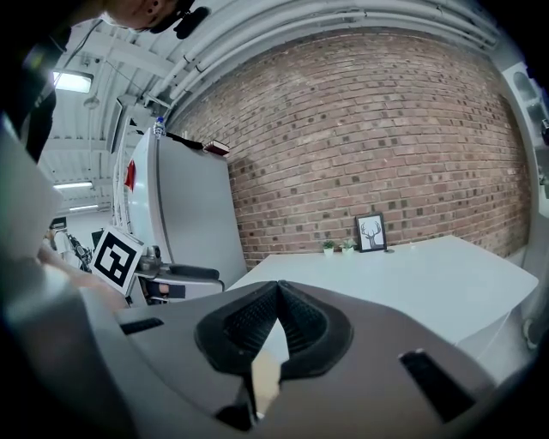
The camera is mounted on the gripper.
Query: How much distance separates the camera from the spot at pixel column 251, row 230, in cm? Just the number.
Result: 94.8
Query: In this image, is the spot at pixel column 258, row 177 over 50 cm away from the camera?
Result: yes
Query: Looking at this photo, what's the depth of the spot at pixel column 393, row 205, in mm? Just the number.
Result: 582
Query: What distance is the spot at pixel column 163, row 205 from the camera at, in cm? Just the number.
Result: 45.0
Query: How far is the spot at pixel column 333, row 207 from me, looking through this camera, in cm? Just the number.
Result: 71.4
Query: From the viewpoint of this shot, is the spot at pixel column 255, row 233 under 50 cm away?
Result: no
